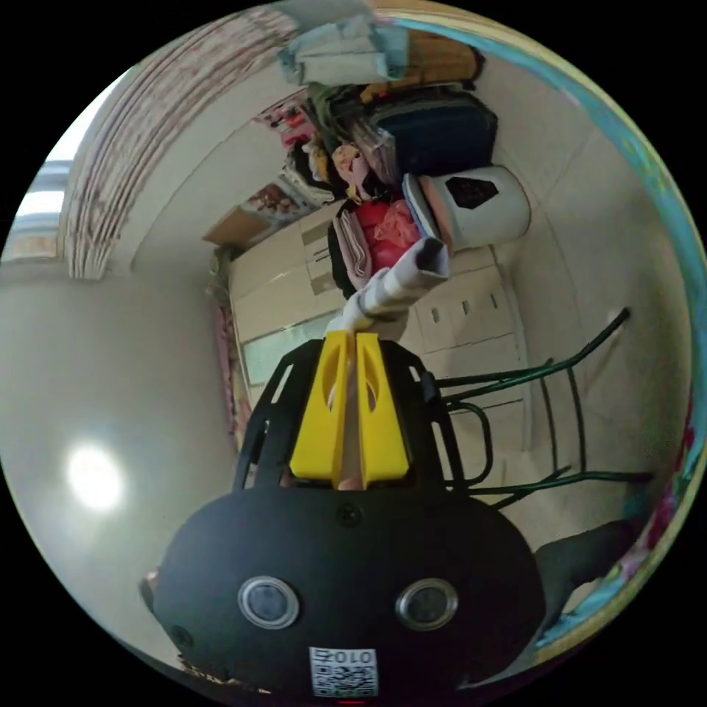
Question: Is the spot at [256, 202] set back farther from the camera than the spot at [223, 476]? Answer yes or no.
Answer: no

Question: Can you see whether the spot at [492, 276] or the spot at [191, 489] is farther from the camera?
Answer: the spot at [191, 489]

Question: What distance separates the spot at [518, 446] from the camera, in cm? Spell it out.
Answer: one hundred nine centimetres

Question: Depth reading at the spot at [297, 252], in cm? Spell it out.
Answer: one hundred fifty-one centimetres

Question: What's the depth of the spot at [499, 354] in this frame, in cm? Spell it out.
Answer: one hundred seven centimetres

